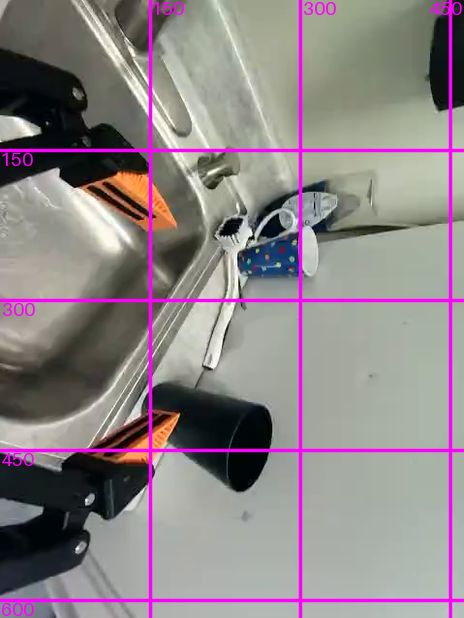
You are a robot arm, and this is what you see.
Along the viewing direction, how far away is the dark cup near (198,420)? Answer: ~0.247 m.
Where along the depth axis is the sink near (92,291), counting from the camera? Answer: ~0.446 m.
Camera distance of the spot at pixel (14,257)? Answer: ~0.360 m.
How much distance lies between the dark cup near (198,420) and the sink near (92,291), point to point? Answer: ~0.348 m.
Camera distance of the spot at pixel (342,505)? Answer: ~0.236 m.
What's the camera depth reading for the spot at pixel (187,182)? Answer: ~0.393 m.
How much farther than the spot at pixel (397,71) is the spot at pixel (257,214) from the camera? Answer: ~0.205 m.
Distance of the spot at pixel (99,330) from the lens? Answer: ~0.398 m.
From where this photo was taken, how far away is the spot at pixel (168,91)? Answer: ~0.343 m.
